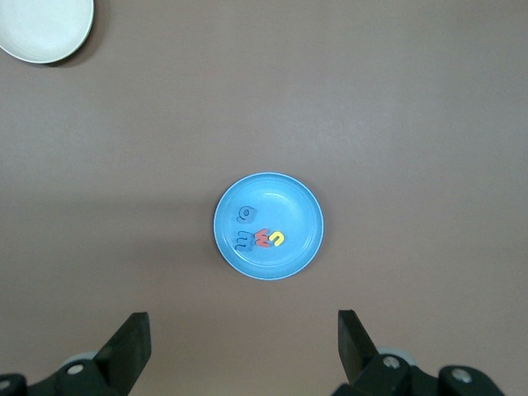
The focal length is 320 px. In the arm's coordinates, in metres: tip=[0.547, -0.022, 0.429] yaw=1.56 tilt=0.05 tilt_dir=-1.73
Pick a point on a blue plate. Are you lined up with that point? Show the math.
Blue plate: at (268, 216)
Spot straight below the gripper: (268, 206)
Offset right in the picture ≈ -0.001 m
Offset up in the picture ≈ -0.018 m
Picture right, in the arm's axes = (cos(yaw), sin(yaw)) = (cos(1.56), sin(1.56)) = (0.011, 1.000)
Picture up, in the arm's axes = (-sin(yaw), cos(yaw)) = (-1.000, 0.011)
Move = offset right · picture right + offset up · picture up = -0.001 · (0.011, 1.000) + (-0.018) · (-1.000, 0.011) = (0.018, -0.001) m
New position = tip + move = (0.547, -0.022) + (0.018, -0.001) = (0.565, -0.023) m
Length of the move = √(0.018² + (-0.001)²) = 0.018 m
Lined up (within 0.02 m)? 0.018 < 0.02, so yes
